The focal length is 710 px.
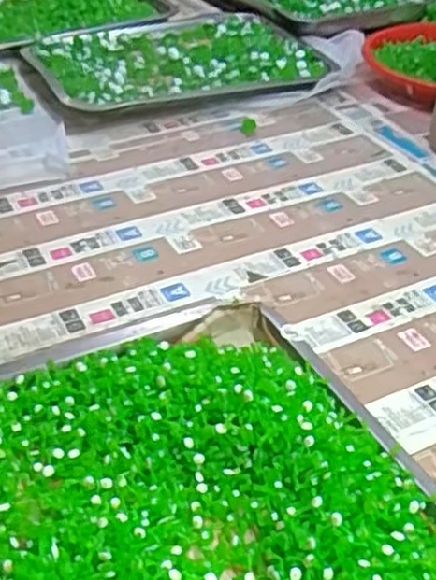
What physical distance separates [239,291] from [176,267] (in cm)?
6.5

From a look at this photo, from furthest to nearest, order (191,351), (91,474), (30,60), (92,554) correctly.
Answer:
(30,60) > (191,351) > (91,474) > (92,554)

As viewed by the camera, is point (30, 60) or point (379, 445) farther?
point (30, 60)

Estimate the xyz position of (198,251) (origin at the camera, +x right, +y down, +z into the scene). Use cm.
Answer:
(-1.6, -3.2, 62.9)

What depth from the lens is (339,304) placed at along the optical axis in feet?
1.86

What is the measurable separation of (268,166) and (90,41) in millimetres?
393

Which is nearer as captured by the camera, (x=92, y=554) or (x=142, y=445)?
(x=92, y=554)

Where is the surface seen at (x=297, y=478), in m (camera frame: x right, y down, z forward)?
(0.045, 0.107, 0.397)

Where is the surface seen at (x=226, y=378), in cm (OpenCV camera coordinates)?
(0.6, 5.7, 45.3)

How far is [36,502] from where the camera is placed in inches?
15.52

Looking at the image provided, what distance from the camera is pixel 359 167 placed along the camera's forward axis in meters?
0.76

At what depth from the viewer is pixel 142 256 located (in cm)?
62.4

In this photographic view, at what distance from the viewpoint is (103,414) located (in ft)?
1.43

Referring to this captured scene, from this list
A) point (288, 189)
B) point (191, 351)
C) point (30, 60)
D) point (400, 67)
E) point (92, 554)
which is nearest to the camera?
point (92, 554)

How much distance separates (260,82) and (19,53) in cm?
34.5

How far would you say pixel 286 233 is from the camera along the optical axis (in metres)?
0.65

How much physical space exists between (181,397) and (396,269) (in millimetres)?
254

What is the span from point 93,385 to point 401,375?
21.4 centimetres

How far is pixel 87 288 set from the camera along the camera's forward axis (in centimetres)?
58.5

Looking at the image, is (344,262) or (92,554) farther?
(344,262)

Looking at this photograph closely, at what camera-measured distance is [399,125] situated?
0.84 metres

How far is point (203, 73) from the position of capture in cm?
94.0

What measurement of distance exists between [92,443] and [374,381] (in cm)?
20.1
